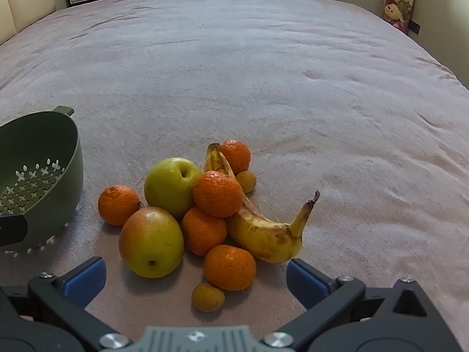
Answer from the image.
> With a dark bar growing down from the image's top, would the green colander at (25, 170) stay uncovered longer than the banana at (275, 242)?
1) yes
2) no
2
> Relative to the green apple at (150, 242), does the green colander at (25, 170) belong to the foreground or the background of the shot?
1) the background
2) the foreground
1
> Was the camera aimed too far left to have the green colander at (25, 170) centred?
1) yes
2) no
2
> Seen from the camera, is the motion right or left when the hand shifts sideways from where the banana at (275, 242) is to where the green colander at (25, 170) is?
1) right
2) left
2
> Splitting the picture with one vertical line so the banana at (275, 242) and the green apple at (150, 242) land on different sides, which side gets the banana at (275, 242): right or left?
1) right
2) left
1
> In a depth map from this camera where larger values mean farther, would the green colander at (25, 170) have a smaller value than the banana at (275, 242)?
1) yes
2) no
2
